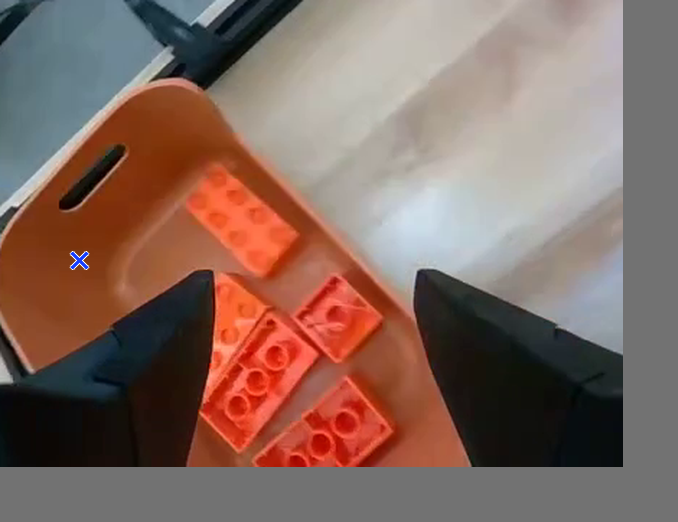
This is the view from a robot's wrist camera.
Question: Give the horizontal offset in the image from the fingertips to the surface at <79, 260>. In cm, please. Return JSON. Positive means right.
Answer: {"right_cm": -12.0}

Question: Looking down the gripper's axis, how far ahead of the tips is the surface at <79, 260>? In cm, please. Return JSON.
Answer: {"estimate_cm": 14.4}

